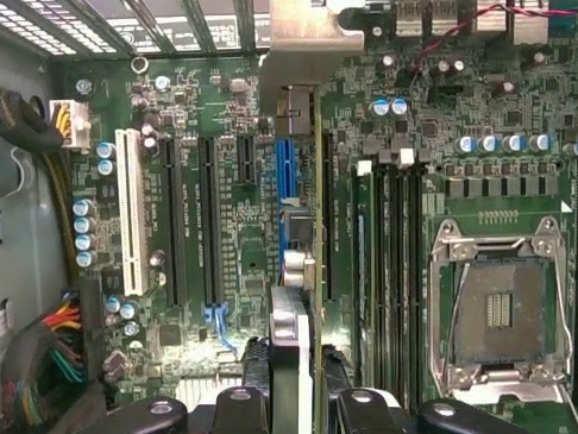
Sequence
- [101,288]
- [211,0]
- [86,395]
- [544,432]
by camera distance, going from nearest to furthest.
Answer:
[211,0]
[86,395]
[101,288]
[544,432]

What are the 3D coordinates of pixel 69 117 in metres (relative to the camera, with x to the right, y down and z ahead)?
(-0.106, -0.048, 0.221)

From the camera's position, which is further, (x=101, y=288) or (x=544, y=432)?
(x=544, y=432)

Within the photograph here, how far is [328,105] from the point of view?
0.822 ft

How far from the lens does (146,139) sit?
0.775 feet

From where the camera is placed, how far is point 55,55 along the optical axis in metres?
0.23

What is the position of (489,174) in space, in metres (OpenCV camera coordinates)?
(0.108, -0.023, 0.258)

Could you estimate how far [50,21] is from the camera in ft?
0.59

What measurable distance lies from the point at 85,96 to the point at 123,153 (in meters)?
0.04

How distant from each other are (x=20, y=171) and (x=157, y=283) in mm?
89

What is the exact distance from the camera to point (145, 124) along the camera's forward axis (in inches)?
9.23

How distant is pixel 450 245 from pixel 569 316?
0.08 m

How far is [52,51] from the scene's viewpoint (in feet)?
0.72

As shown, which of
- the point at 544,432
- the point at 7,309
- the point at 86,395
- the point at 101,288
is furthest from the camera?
the point at 544,432

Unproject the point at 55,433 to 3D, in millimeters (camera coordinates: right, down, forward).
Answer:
(-94, 88, 184)

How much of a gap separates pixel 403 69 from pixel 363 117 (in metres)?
0.03

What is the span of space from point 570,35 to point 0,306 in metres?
0.31

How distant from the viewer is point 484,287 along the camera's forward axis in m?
0.26

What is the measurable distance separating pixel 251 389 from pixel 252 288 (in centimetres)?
14.4

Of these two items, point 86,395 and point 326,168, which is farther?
point 326,168

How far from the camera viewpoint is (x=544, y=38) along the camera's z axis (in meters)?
0.23

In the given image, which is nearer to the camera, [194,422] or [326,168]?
[194,422]

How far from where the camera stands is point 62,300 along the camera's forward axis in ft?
0.73
